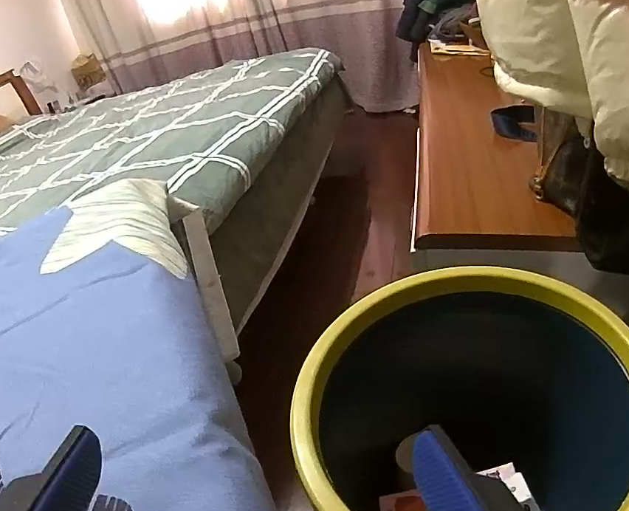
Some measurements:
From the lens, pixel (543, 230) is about 56.6 cm away.
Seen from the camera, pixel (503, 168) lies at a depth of 72.7 cm.
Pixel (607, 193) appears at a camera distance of 34.1 cm.
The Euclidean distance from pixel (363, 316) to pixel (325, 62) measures 178.0 cm.
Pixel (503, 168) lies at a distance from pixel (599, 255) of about 38.9 cm.
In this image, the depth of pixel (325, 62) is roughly 185.4 cm.
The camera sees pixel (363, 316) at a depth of 30.9 cm.
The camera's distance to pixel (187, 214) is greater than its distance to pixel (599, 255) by 11.6 cm.
